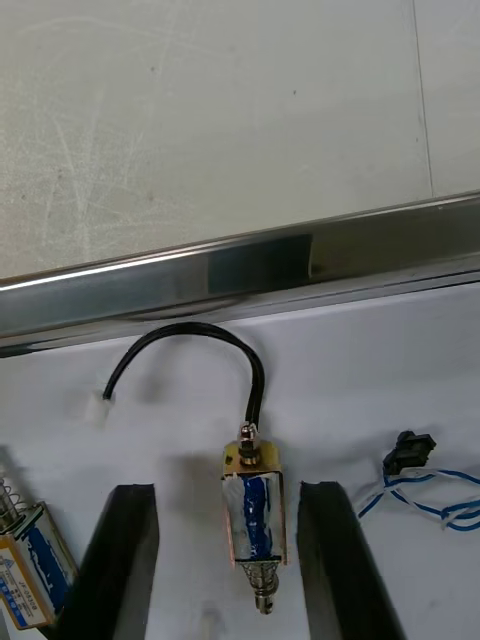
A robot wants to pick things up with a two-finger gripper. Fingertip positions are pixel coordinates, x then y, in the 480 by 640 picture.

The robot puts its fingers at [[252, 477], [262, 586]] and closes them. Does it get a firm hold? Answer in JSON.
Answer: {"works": false, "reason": "too_narrow"}

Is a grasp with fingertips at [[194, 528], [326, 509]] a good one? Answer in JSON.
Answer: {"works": true}

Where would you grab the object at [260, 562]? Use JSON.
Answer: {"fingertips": [[192, 517], [323, 508]]}

